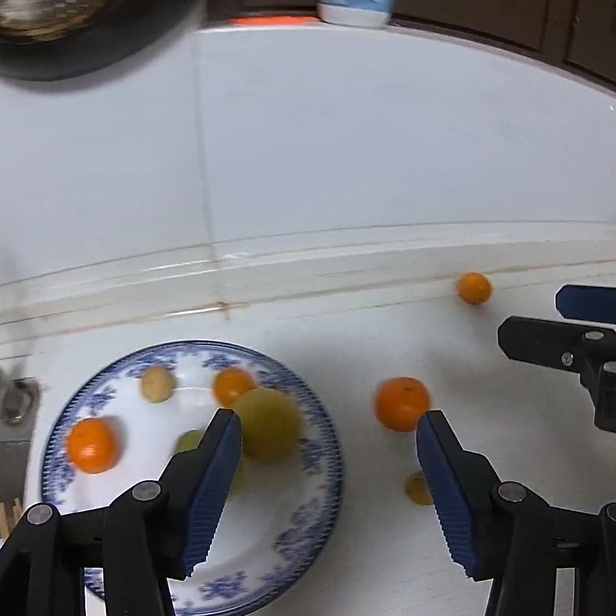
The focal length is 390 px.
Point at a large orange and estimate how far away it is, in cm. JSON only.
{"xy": [91, 441], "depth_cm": 21.2}
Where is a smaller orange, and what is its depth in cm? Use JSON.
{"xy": [401, 398], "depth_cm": 25.9}
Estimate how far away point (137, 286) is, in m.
0.316
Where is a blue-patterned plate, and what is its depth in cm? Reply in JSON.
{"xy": [276, 526], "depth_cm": 21.0}
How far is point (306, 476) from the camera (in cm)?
23.5
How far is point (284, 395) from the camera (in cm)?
24.5
